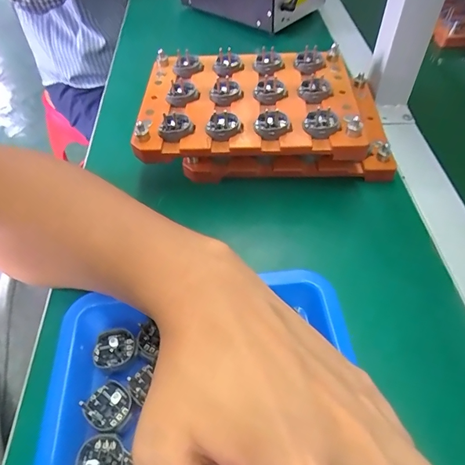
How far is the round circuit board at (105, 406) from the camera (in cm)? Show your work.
Edges: (87, 421), (129, 392)
True size ≈ 2.9 cm
Size in the image = sqrt((129 - 87)^2 + (421 - 392)^2) = 51 px
Focal length ≈ 390 px
Distance from the camera = focal length * true size / size in the image = 390 * 2.9 / 51 = 22.2 cm
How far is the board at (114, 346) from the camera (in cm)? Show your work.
Edges: (93, 349), (136, 349)
True size ≈ 2.7 cm
Size in the image = 136 - 93 = 43 px
Distance from the camera = focal length * true size / size in the image = 390 * 2.7 / 43 = 24.5 cm
